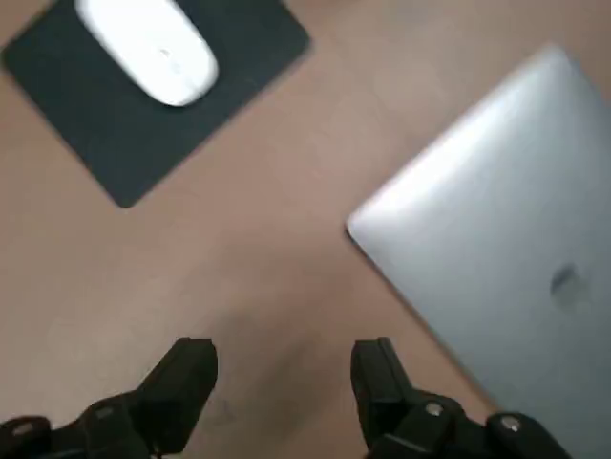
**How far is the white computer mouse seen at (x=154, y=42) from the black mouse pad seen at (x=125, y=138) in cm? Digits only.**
7.6

